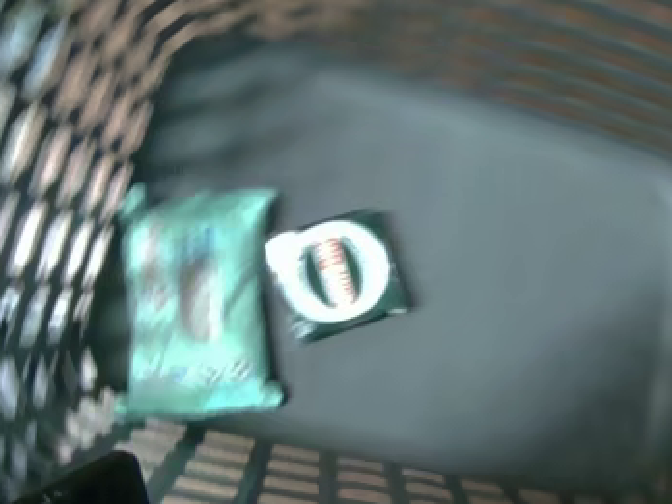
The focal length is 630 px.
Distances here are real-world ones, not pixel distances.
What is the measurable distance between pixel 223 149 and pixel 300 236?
7.4cm

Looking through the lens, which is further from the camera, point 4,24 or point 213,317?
point 213,317

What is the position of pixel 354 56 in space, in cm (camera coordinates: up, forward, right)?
(11.7, 38.2, 1.2)

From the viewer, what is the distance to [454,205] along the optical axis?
1.293 ft

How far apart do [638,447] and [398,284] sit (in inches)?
7.50

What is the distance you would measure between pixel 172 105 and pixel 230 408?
17.8 centimetres

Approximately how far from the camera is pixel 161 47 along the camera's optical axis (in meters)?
0.361

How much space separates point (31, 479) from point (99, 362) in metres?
0.087

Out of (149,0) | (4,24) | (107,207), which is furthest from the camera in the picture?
(107,207)

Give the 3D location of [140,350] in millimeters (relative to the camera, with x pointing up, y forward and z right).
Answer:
(-52, 348, -100)

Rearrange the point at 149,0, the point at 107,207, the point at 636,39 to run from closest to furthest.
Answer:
the point at 636,39
the point at 149,0
the point at 107,207

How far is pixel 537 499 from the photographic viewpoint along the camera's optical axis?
1.134 feet

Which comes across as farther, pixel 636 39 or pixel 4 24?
pixel 636 39

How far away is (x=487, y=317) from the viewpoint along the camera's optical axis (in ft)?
1.265

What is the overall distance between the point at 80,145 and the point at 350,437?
0.209 m

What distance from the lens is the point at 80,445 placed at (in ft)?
1.015

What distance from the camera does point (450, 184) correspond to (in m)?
0.396

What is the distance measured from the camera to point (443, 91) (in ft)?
1.274

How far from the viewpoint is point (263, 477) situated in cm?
30.8

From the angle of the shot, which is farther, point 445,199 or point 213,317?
point 445,199

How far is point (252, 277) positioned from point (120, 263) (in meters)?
0.071

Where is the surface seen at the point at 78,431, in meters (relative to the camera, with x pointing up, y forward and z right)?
(-0.084, 0.316, -0.118)

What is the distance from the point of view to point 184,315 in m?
0.348
